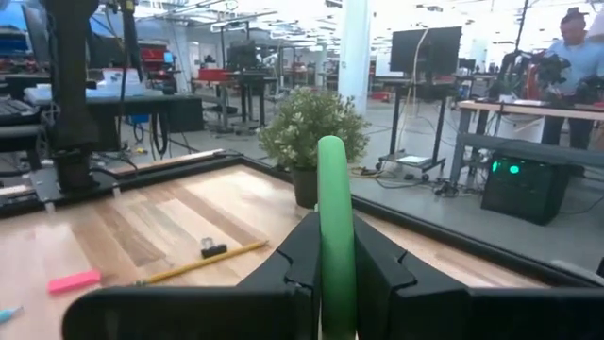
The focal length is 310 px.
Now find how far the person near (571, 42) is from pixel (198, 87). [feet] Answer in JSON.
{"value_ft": 15.7}
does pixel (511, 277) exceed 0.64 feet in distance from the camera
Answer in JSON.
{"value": true}
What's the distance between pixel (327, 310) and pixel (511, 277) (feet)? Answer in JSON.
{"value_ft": 1.4}
